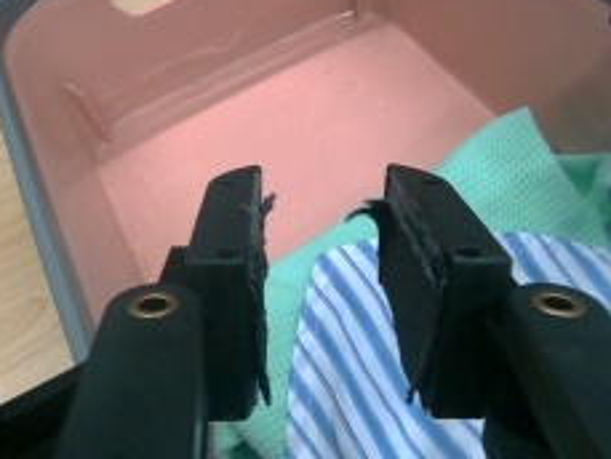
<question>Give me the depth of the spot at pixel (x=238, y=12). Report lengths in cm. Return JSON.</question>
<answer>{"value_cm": 29.0}</answer>
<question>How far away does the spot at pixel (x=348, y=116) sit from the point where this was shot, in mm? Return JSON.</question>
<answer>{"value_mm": 281}</answer>
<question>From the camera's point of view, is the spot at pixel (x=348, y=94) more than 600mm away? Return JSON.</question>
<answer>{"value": false}</answer>
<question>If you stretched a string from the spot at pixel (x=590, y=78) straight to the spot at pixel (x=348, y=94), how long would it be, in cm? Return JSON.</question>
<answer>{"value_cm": 11.4}</answer>
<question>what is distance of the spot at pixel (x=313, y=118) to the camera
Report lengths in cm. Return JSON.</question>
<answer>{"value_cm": 28.3}</answer>
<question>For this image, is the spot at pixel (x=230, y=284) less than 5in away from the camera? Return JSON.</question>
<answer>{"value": true}</answer>
